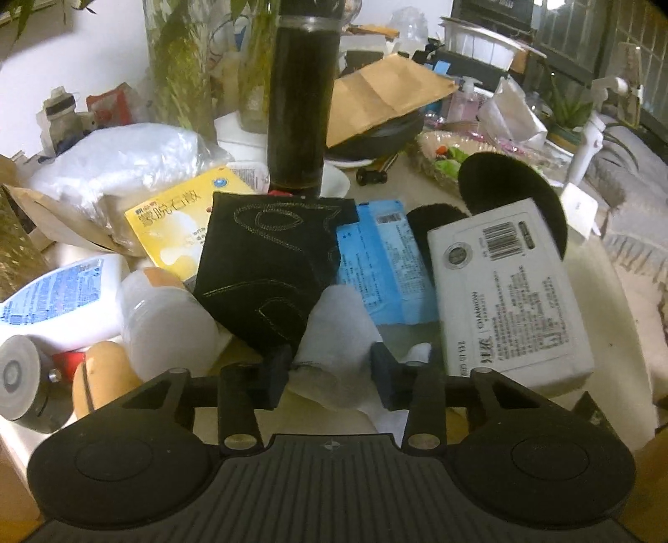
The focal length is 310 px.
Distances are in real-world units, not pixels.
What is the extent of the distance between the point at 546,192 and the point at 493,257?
0.097 metres

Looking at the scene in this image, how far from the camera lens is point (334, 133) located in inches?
13.67

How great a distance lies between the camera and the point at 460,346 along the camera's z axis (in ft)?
0.556

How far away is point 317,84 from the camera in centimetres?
25.5

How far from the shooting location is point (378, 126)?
36.6 cm

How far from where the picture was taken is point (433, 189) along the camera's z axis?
413 millimetres

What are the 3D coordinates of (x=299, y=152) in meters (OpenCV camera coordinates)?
(-0.033, -0.130, 0.301)

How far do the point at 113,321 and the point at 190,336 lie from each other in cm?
6.2

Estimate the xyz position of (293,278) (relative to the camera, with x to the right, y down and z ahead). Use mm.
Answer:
(-26, 0, 212)

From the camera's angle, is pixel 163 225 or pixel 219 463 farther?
pixel 163 225

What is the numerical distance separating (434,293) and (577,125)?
1.768 metres

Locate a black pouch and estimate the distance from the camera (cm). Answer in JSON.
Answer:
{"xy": [263, 267], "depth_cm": 20.4}

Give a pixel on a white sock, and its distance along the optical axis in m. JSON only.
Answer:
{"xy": [334, 317], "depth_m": 0.157}

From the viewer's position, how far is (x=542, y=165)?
54.9cm

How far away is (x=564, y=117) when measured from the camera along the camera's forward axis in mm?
1137

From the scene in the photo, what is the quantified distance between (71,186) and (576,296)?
54.9 cm

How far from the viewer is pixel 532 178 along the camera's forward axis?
0.707 ft

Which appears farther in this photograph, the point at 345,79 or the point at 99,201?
the point at 345,79

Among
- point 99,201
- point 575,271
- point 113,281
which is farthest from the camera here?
point 575,271

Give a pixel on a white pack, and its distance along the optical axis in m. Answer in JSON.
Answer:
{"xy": [509, 287], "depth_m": 0.167}
